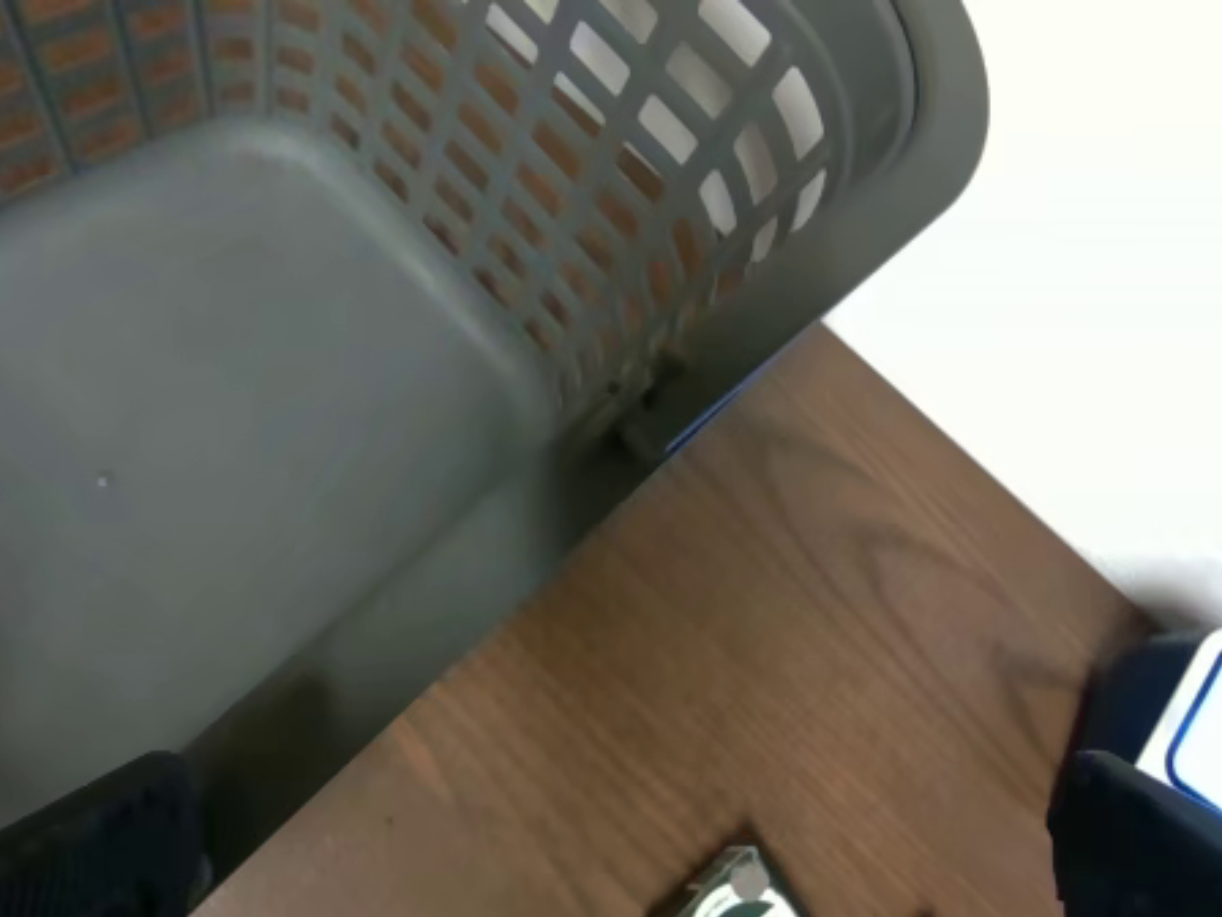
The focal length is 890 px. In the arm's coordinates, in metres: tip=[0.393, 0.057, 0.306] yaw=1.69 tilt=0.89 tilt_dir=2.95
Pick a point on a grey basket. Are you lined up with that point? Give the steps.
Grey basket: pixel (263, 290)
Where the gripper would land if lowered straight down: (345, 833)
Error right in the image ≈ -0.066 m
Error up in the image ≈ 0.224 m
Image right, in the arm's axes = (cos(yaw), sin(yaw)) = (cos(1.69), sin(1.69)) = (-0.119, 0.993)
Image up, in the arm's axes = (-sin(yaw), cos(yaw)) = (-0.993, -0.119)
Move = error right × image right + error up × image up = -0.066 × (-0.119, 0.993) + 0.224 × (-0.993, -0.119) = (-0.215, -0.092) m
New position = tip + move = (0.393, 0.057) + (-0.215, -0.092) = (0.178, -0.035) m
Length of the move = √((-0.215)² + (-0.092)²) = 0.234 m
Lined up (within 0.02 m)? 0.234 ≥ 0.02, so no
